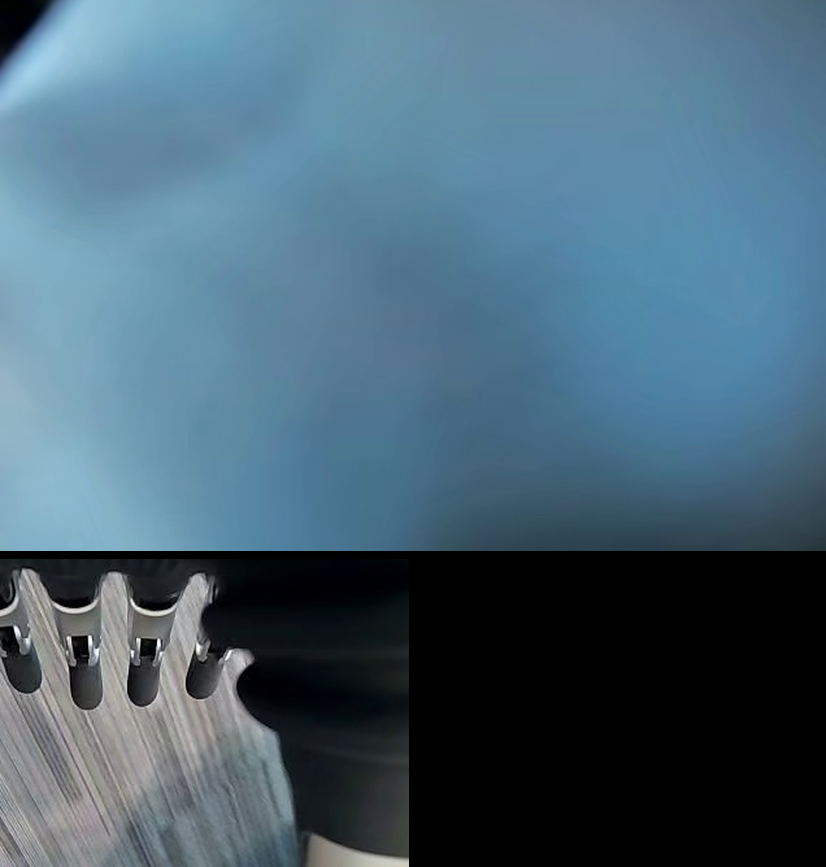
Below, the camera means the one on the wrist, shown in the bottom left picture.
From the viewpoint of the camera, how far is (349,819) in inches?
2.58

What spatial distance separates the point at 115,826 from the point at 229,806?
20.9 centimetres

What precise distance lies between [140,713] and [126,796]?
4.91 inches

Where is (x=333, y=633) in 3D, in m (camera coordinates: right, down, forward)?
(0.016, -0.009, 0.056)

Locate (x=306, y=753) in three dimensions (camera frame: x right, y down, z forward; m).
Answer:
(0.016, 0.007, 0.067)

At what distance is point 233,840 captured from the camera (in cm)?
70.5

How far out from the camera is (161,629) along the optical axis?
0.15 meters

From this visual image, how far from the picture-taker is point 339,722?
0.198ft

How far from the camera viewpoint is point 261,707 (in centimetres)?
7.0

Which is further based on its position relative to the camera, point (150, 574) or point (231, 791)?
point (231, 791)

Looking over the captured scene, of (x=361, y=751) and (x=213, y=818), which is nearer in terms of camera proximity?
(x=361, y=751)

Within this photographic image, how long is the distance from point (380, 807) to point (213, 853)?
26.04 inches

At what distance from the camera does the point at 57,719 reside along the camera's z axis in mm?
532

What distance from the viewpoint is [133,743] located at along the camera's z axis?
584mm

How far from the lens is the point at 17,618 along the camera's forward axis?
0.426 feet

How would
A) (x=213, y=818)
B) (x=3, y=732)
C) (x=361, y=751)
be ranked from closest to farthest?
(x=361, y=751) → (x=3, y=732) → (x=213, y=818)

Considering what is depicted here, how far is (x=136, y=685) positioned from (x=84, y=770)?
15.95 inches

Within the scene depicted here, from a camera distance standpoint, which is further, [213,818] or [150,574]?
[213,818]

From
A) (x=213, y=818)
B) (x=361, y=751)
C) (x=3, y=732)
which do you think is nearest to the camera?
(x=361, y=751)

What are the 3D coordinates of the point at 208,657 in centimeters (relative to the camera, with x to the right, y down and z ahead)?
(0.1, -2.2, 17.0)

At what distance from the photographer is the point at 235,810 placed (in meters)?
0.70

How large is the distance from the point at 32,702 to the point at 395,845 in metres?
0.52

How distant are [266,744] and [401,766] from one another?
2.204 ft
